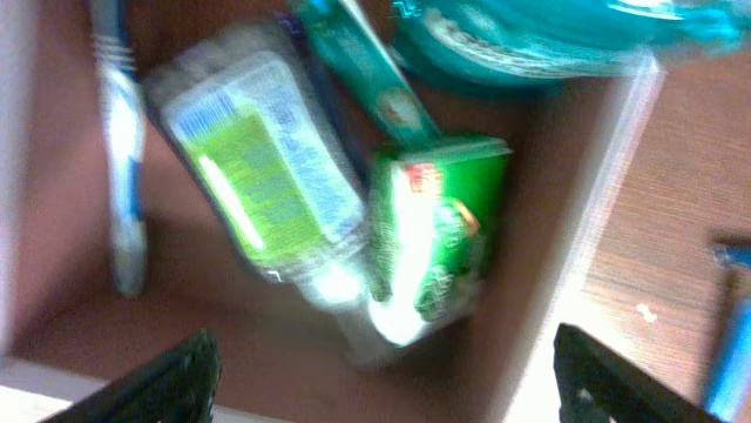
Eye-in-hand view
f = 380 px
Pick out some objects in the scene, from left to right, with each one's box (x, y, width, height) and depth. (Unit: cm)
- cardboard box: [5, 0, 656, 422]; 13.9 cm
- blue pen: [89, 0, 58, 296]; 16.2 cm
- green packet: [144, 24, 223, 285]; 15.8 cm
- green packet: [295, 0, 145, 149]; 18.1 cm
- green packet: [368, 136, 142, 209]; 15.0 cm

